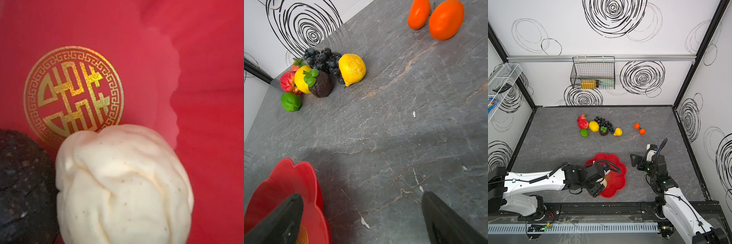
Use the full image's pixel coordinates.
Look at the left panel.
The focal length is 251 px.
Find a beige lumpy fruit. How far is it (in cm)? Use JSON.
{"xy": [124, 218], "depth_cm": 8.9}
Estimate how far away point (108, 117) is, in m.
0.154
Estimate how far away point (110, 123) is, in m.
0.154
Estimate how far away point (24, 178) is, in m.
0.111
